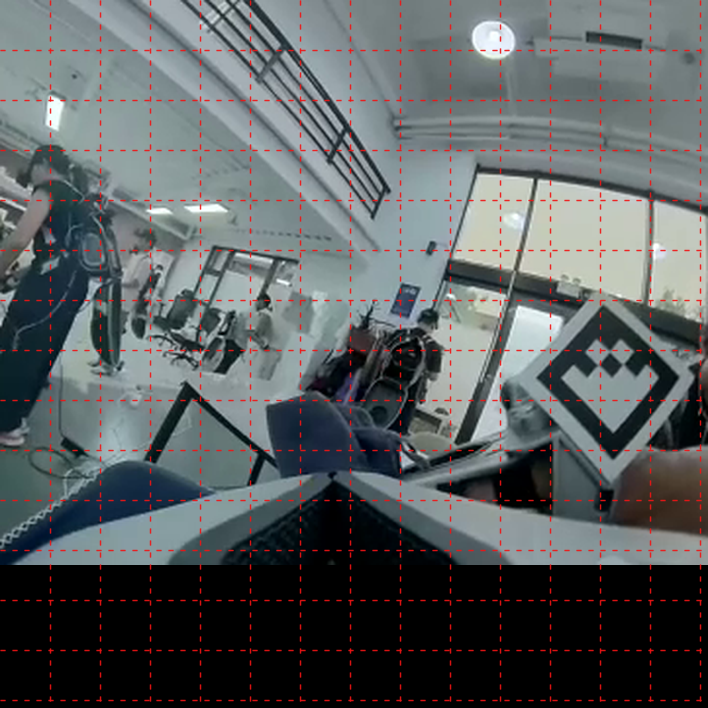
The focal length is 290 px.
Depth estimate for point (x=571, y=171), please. 12.9 feet.
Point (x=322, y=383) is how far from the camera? 12.1 feet.
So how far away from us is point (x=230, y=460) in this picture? 5.5 feet.
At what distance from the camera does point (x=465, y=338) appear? 12.5 feet.
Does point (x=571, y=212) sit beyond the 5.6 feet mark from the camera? Yep.
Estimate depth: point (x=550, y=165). 13.3 feet.
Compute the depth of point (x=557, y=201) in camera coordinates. 13.1 feet.
